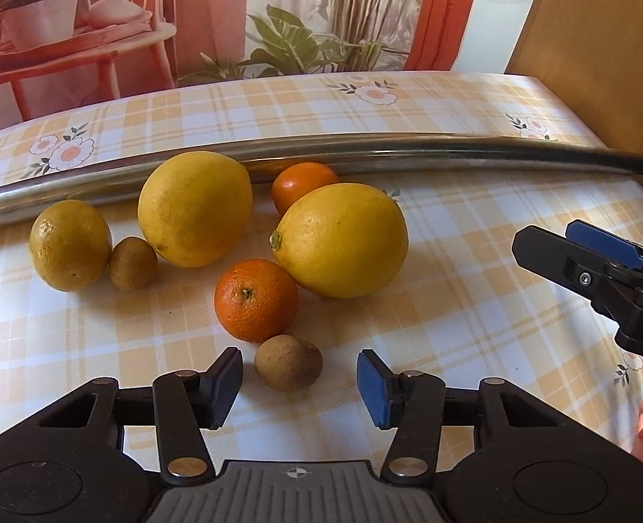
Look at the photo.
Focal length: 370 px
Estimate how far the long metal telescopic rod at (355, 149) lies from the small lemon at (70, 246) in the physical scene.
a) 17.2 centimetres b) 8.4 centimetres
a) 17.2 centimetres
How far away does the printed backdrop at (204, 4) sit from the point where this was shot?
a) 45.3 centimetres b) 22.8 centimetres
a) 45.3 centimetres
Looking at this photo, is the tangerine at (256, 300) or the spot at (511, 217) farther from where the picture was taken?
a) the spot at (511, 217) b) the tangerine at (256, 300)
a) the spot at (511, 217)
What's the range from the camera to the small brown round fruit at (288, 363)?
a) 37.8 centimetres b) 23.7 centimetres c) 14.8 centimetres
c) 14.8 centimetres
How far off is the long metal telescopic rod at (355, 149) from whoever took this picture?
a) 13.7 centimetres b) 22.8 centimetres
b) 22.8 centimetres
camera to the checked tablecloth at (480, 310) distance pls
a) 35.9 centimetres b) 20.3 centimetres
b) 20.3 centimetres
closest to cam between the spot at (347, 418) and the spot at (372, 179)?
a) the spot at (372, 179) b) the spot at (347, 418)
b) the spot at (347, 418)
